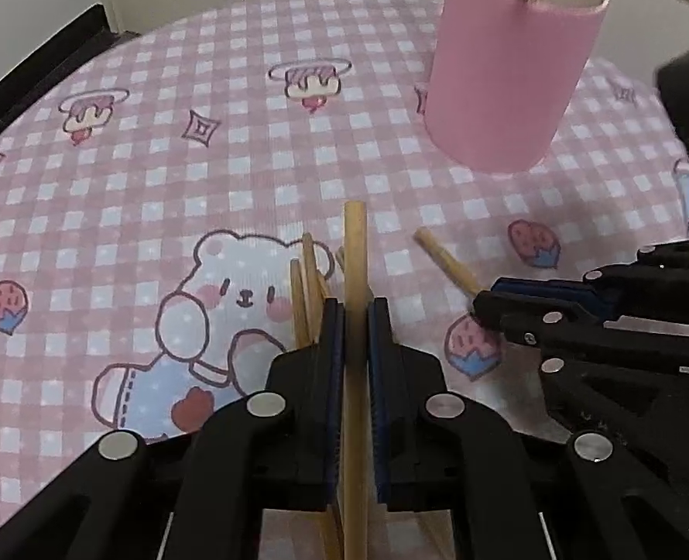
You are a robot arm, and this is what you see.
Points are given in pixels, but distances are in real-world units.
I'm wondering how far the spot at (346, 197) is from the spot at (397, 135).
5.4 centimetres

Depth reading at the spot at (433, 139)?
26.0 centimetres

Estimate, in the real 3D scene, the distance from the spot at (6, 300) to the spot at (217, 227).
12.2 centimetres

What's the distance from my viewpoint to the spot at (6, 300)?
20.3 centimetres

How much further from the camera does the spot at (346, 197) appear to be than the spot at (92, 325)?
4.0 centimetres

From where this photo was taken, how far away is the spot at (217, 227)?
23.0 centimetres

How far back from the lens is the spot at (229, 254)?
22.4 centimetres

